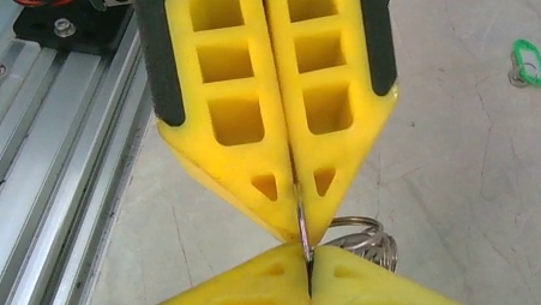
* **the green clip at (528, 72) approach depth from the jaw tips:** 27 cm
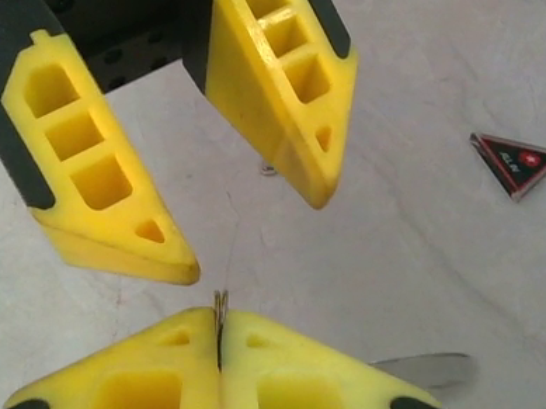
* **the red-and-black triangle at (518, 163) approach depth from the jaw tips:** 30 cm
